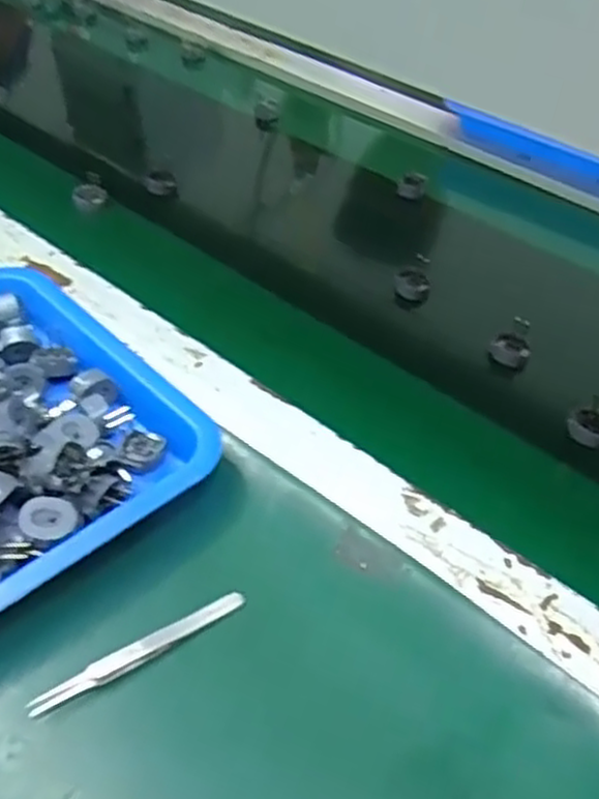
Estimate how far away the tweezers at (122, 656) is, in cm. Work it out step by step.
Edge pixels: (28, 709), (245, 599)
Real span parallel to the image plane ≈ 12.4 cm
Span in the image = √((245 − 28)² + (709 − 599)²) = 243 px
Focal length ≈ 760 px
Distance = focal length × real span ÷ span in the image = 760 × 12.4 ÷ 243 = 38.8 cm
